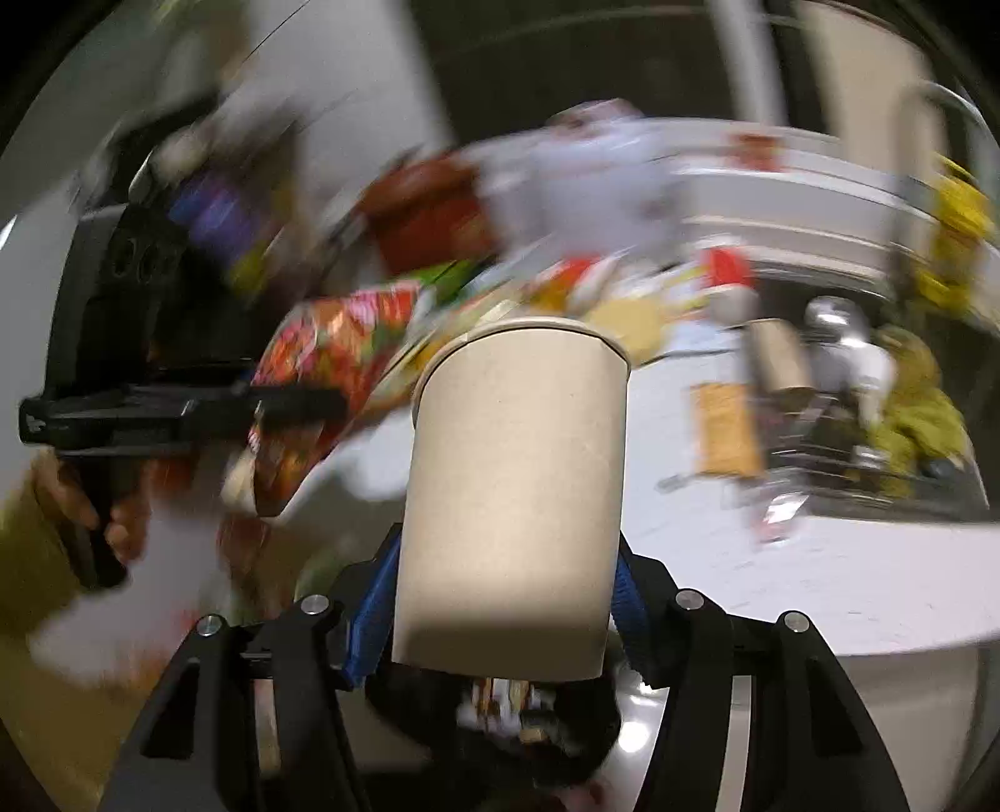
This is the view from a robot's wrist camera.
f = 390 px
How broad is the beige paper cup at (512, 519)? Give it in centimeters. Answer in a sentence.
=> To grasp the beige paper cup at (512, 519), the gripper must open about 5.6 cm.
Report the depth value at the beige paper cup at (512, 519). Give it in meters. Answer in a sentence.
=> The beige paper cup at (512, 519) sits 0.082 m from the camera.
